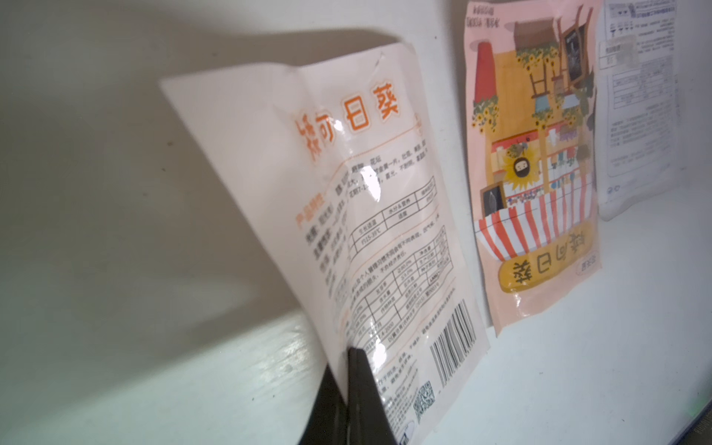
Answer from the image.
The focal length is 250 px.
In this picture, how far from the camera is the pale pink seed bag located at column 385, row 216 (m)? Roughly 0.114 metres.
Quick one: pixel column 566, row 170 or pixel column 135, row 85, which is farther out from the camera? Pixel column 566, row 170.
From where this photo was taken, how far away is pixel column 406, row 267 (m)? Roughly 0.122 metres.
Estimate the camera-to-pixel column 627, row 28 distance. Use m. Roughly 0.168 metres.
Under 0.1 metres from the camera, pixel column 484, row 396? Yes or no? No.
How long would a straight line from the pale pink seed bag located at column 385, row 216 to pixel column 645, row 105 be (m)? Roughly 0.228 metres.
